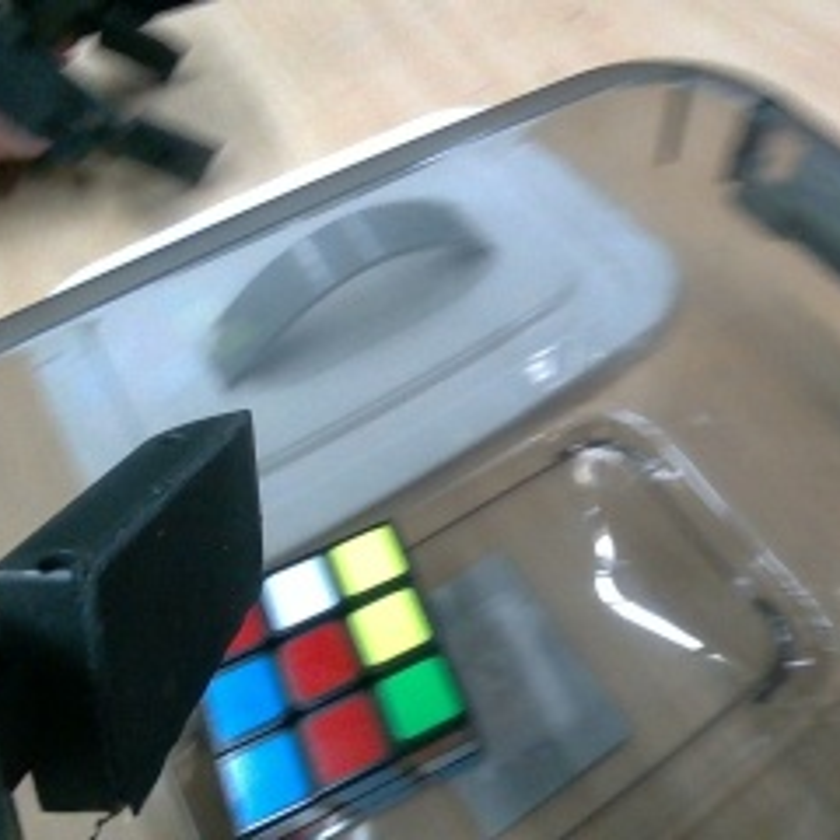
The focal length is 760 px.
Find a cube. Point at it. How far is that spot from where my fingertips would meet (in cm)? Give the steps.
Where the fingertips would meet: pixel (552, 463), depth ≈ 11.2 cm
Cube: pixel (330, 677), depth ≈ 20.9 cm
Ahead = object depth − fingertip depth = 20.9 − 11.2 = 9.7 cm
Right of the fingertips ≈ -5.3 cm
Down from the fingertips ≈ 6.5 cm
Straight-line distance = √(ahead² + right² + down²) = √(9.7² + (-5.3)² + 6.5²) = 12.8 cm
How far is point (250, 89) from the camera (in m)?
0.407
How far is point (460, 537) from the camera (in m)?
0.261
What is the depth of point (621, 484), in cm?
27.1
